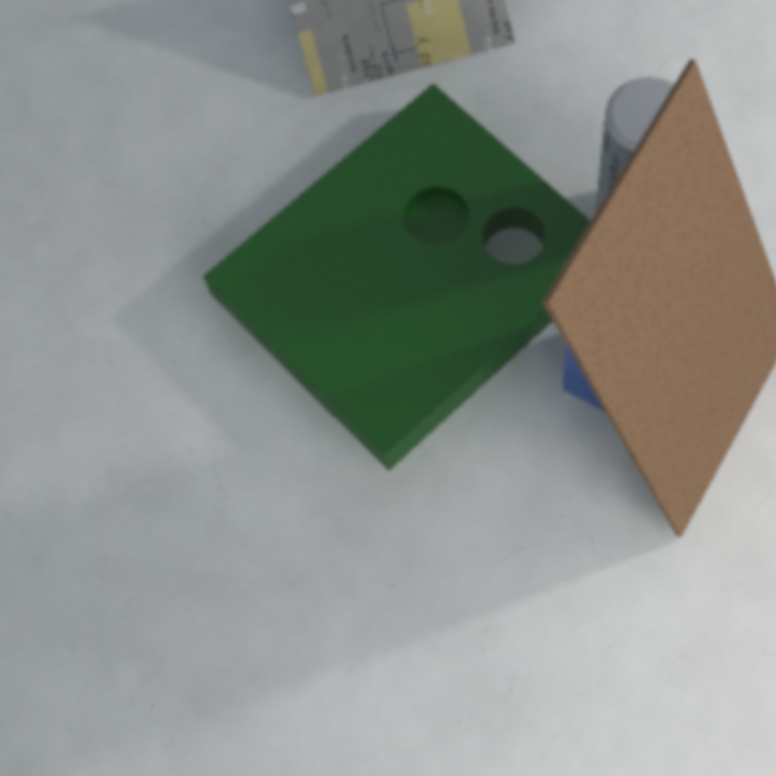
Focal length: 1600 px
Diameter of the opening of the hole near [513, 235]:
41 millimeters
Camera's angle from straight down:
22°
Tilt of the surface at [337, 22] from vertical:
50°
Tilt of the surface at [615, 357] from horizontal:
68°
